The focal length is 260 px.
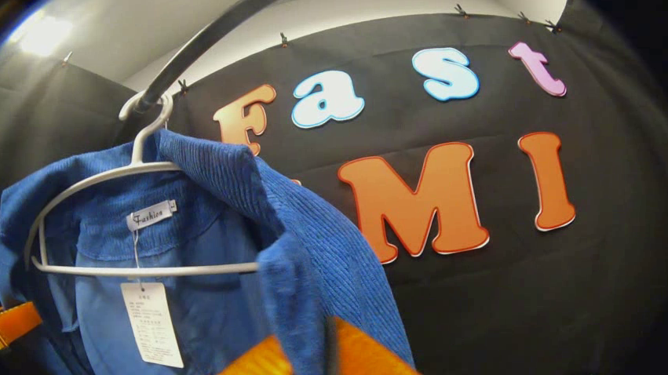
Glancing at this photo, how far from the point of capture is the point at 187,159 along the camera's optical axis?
5.41 inches

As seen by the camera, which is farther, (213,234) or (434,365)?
(434,365)

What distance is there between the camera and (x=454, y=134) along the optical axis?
67.2 centimetres

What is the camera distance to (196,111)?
0.95 meters

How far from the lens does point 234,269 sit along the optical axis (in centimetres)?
17.8

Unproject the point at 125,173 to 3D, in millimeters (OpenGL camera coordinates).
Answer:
(-183, 20, -167)

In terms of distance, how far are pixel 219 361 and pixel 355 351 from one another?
0.579 feet

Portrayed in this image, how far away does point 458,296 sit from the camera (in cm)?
59.5

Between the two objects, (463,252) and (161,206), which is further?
(463,252)

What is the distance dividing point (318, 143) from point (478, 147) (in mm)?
492

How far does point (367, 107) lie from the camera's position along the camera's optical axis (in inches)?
30.26

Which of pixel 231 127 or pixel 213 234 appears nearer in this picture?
pixel 213 234

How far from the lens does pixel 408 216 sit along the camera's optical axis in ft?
2.21

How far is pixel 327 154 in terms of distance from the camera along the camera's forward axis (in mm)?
766

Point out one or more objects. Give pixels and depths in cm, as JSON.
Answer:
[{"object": "paper tag", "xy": [153, 325], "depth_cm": 15.0}]

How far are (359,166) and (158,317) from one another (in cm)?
65.1

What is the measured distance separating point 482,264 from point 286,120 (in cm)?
80.6

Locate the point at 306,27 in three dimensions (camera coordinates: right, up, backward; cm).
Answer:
(-12.2, 98.9, -109.5)
